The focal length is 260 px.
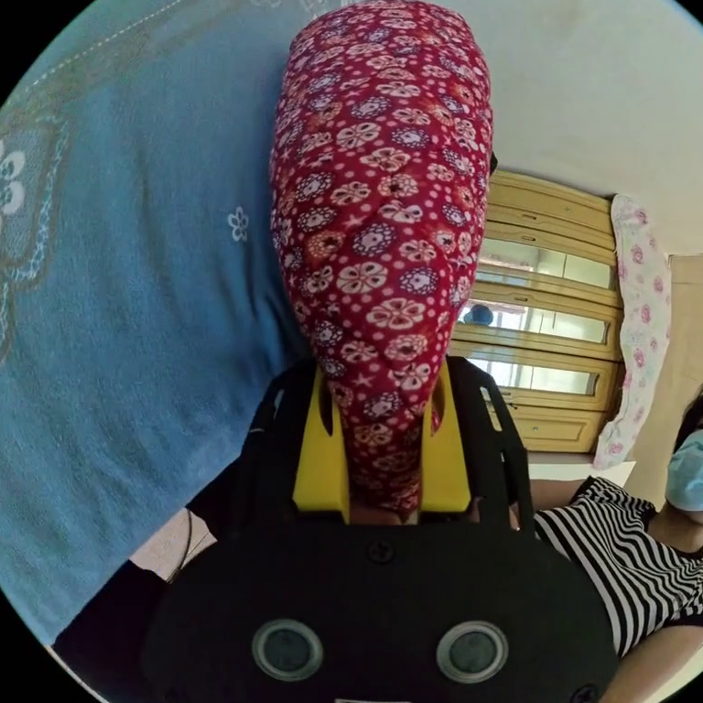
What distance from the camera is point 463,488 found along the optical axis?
0.200 feet

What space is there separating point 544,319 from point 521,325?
16.1 cm

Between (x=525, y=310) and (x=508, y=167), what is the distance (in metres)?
0.900

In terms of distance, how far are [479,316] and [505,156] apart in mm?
973

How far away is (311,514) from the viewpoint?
6.2 centimetres

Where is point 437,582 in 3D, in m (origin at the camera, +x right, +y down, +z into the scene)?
(0.016, 0.047, 0.038)

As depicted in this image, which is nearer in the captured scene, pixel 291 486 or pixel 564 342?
pixel 291 486

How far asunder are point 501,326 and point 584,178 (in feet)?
3.622

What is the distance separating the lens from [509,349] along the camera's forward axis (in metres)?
1.397

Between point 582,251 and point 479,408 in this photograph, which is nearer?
point 479,408

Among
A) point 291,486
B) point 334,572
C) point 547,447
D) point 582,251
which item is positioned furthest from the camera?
point 547,447

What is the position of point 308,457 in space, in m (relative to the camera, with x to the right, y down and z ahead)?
(-0.013, 0.032, 0.074)

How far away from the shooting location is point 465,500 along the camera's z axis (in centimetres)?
5.8

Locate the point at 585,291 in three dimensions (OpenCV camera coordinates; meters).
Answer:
(1.427, -0.388, 1.141)

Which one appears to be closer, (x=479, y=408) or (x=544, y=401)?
(x=479, y=408)

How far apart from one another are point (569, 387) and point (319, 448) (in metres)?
1.934

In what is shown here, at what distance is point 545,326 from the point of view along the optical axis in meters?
1.293

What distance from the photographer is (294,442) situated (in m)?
0.079

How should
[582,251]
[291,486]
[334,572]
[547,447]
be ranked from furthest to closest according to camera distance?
1. [547,447]
2. [582,251]
3. [291,486]
4. [334,572]

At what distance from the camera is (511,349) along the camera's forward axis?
1393mm

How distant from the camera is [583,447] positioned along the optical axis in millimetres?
1352

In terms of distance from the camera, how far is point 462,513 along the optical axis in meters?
0.056
